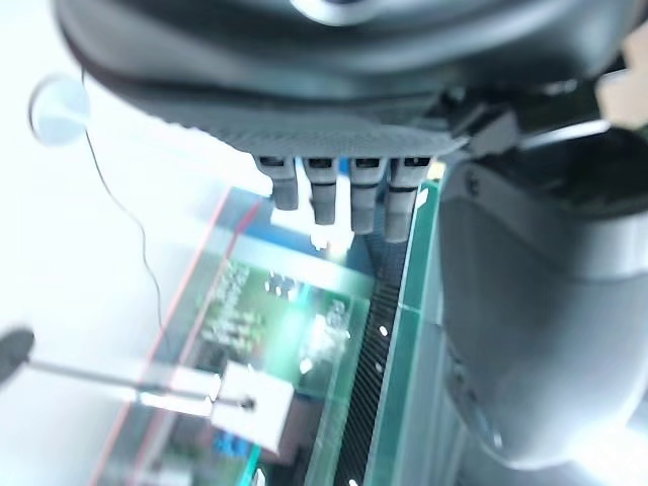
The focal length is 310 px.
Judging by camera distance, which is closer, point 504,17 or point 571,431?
point 504,17

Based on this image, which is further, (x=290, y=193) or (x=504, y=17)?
(x=290, y=193)

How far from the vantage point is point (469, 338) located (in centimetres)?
8.6

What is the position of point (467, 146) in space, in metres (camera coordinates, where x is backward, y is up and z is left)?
(-0.074, 0.025, -0.030)

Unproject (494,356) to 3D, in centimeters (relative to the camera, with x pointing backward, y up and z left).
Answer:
(-7.8, -2.6, -3.9)

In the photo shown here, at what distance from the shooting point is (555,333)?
0.199ft

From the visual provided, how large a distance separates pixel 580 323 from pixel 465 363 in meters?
0.040

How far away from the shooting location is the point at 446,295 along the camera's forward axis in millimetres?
93

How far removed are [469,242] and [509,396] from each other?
44 millimetres

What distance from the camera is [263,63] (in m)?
0.048

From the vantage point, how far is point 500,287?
0.067 m

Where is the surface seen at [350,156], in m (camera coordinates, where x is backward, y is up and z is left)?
(-0.089, 0.028, -0.003)

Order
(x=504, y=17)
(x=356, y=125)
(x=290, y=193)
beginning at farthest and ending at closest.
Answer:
(x=290, y=193)
(x=356, y=125)
(x=504, y=17)

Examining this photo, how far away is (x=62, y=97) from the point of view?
971 millimetres

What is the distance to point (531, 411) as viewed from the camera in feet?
0.267

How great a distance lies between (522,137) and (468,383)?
0.070 m

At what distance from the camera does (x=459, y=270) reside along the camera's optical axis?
0.263 ft

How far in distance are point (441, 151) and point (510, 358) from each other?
2.06 inches

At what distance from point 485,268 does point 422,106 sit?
3.8 cm

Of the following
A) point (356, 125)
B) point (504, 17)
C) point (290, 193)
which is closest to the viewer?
point (504, 17)

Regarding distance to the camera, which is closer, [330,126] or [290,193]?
[330,126]

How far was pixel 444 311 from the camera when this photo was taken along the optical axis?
98 millimetres

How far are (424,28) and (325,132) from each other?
28mm
